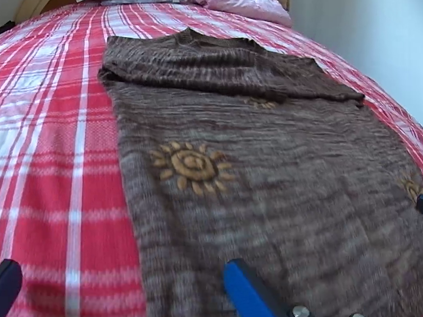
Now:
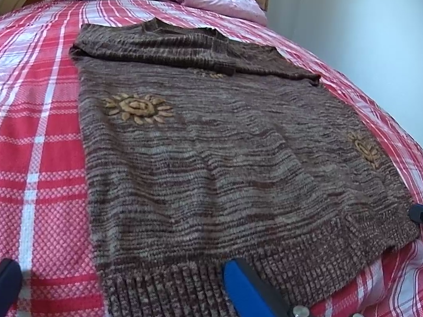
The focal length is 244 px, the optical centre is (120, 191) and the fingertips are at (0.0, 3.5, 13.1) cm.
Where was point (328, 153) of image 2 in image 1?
[386, 208]
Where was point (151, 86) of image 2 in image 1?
[203, 127]
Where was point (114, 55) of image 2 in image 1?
[153, 81]
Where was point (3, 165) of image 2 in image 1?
[32, 255]
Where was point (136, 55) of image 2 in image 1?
[178, 81]
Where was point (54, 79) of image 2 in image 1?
[83, 113]
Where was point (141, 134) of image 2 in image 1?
[203, 213]
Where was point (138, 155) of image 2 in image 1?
[203, 248]
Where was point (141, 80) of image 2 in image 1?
[190, 118]
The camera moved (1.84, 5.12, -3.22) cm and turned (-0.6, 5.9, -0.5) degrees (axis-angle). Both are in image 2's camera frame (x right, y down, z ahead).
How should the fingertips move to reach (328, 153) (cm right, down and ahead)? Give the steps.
Same point in image 1: (386, 208)
Lens distortion: too large to triangulate
Depth ≈ 16.7 cm
Right of the camera ≈ 19.8 cm
Down from the camera ≈ -3.6 cm
From the fingertips = (right, down, depth) - fingertips = (19.8, -3.6, 16.7) - (0.0, 3.5, 13.1) = (19.8, -7.1, 3.6) cm
Between the fingers? no
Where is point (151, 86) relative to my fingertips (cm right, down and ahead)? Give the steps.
Same point in image 1: (203, 127)
Lens distortion: too large to triangulate
Depth ≈ 22.9 cm
Right of the camera ≈ 3.1 cm
Down from the camera ≈ -10.7 cm
From the fingertips = (right, down, depth) - fingertips = (3.1, -10.7, 22.9) - (0.0, 3.5, 13.1) = (3.1, -14.2, 9.8) cm
Between the fingers? no
